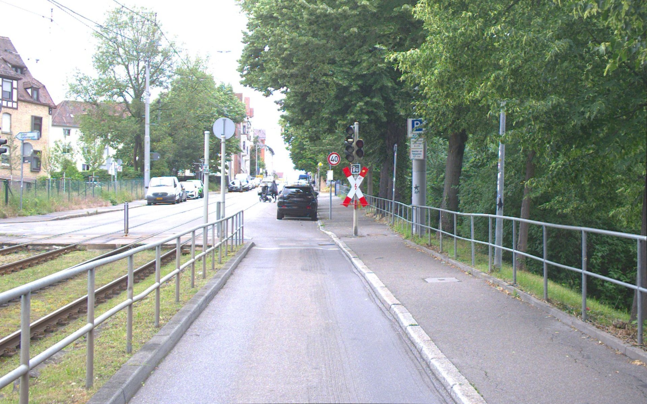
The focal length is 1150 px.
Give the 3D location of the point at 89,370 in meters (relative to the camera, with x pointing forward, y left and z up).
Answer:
(9.65, 1.94, -1.43)

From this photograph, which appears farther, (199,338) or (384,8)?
(384,8)

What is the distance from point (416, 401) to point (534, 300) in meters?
6.30

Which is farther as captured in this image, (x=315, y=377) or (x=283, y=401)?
(x=315, y=377)

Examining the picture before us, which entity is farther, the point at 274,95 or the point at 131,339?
the point at 274,95

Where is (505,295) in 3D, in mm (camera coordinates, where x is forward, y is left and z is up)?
(15781, -2521, -1329)

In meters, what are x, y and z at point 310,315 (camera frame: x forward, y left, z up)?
(14.30, 0.13, -1.45)

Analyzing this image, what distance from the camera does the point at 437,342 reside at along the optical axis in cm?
1130

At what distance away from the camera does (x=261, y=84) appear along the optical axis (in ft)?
157

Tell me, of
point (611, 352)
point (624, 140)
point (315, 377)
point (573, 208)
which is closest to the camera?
point (315, 377)

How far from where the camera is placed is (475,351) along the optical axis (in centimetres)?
1080

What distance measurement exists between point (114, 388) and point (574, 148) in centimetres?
682

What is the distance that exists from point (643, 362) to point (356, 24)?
19.0 meters

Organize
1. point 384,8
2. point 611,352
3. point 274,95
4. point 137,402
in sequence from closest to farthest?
point 137,402
point 611,352
point 384,8
point 274,95

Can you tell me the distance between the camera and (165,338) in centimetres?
1152

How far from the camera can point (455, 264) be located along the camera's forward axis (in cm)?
2184

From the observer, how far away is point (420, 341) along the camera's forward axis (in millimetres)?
11761

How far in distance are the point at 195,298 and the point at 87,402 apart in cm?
717

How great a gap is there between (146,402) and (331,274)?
12883mm

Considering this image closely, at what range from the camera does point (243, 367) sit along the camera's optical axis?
9928 millimetres

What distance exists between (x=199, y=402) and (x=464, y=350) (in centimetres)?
312

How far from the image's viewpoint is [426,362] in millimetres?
10486

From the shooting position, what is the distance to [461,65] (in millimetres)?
13827
